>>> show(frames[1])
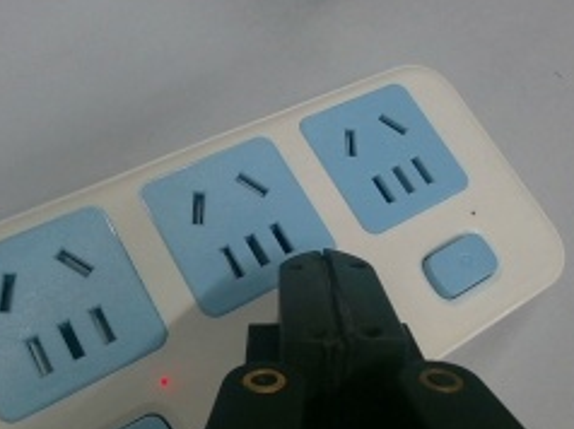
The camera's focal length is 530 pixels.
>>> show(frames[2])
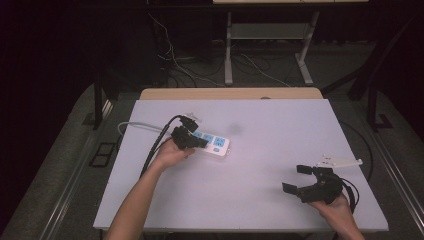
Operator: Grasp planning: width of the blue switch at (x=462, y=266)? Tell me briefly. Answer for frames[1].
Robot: Approximately 11 mm.
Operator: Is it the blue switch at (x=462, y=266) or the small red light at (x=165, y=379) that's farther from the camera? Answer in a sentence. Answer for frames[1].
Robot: The blue switch is further.
